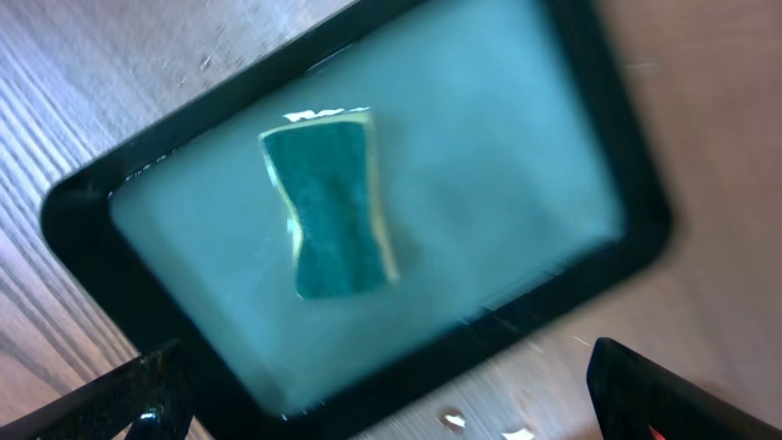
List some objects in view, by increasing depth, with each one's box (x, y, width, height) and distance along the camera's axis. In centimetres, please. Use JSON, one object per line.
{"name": "green sponge", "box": [260, 111, 137, 187], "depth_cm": 18.8}
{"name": "black tray", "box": [42, 0, 630, 439], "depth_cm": 19.0}

